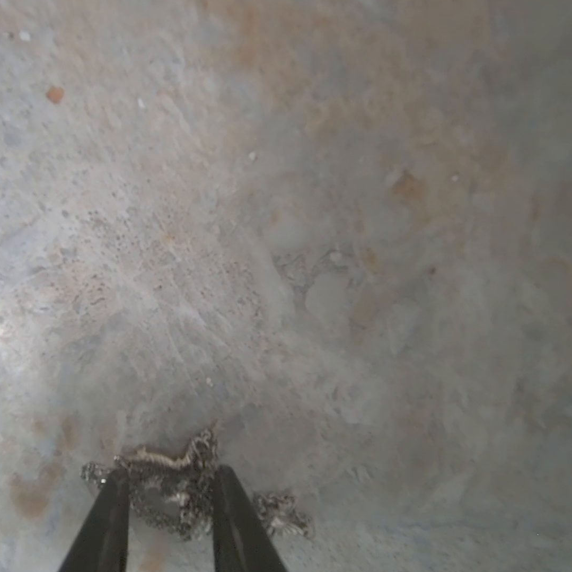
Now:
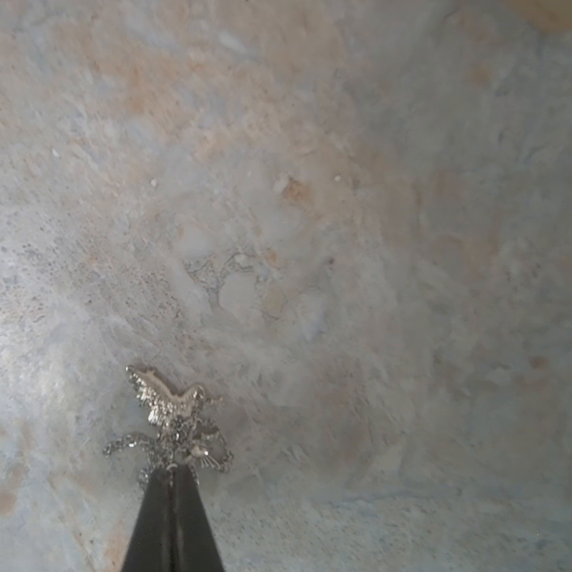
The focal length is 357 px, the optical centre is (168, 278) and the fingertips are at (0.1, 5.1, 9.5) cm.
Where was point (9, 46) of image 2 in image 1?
out of view
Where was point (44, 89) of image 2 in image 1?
[137, 20]
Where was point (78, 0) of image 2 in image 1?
out of view
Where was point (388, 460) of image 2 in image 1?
[452, 488]
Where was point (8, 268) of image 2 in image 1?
[67, 237]
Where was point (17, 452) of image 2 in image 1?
[55, 451]
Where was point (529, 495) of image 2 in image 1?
out of view
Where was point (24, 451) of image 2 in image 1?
[63, 451]
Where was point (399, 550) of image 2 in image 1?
out of view
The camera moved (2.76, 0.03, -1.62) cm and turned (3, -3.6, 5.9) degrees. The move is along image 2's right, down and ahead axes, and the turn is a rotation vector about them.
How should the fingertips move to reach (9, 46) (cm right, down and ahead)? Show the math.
In image 1: out of view, so can't triangulate
Depth by eye ≈ 9.9 cm
Right of the camera ≈ -4.4 cm
Down from the camera ≈ -6.0 cm
From the fingertips = (right, down, depth) - fingertips = (-4.4, -6.0, 9.9) - (0.1, 5.1, 9.5) = (-4.5, -11.1, 0.4) cm
Is that point where the fingertips would close? no
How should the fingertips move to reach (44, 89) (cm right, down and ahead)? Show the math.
In image 1: (137, 20)
Lens distortion: small
Corrected for the turn = (137, 20) rotated by (-3, 3.6, -5.9) degrees = (136, 52)
Disparity in x = 136 - 44 = 92 px
Pixels from centre = 136 - 168 = -32 px
Depth = (focal length · move right - pixels from centre · move ahead) / disparity = (357 · 2.76 - (-32) · (-1.62)) / 92 = (985.32 - 51.84) / 92 = 933.48 / 92 = 10.1 cm
Right of the camera ≈ -3.5 cm
Down from the camera ≈ -5.0 cm
From the fingertips = (right, down, depth) - fingertips = (-3.5, -5.0, 10.1) - (0.1, 5.1, 9.5) = (-3.6, -10.1, 0.6) cm
Is that point where the fingertips would close? no
